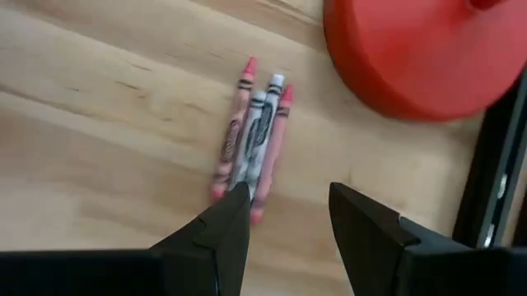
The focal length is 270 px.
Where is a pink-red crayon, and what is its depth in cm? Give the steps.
Location: (220, 181)
Endpoints: (216, 198), (253, 57)
Span in the image = √((253 − 216)² + (198 − 57)²) = 146 px
Real span ≈ 9.5 cm
Depth = focal length × real span ÷ span in the image = 270 × 9.5 ÷ 146 = 17.6 cm
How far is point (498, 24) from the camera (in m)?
0.173
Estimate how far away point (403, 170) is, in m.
0.195
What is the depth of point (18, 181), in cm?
15.6
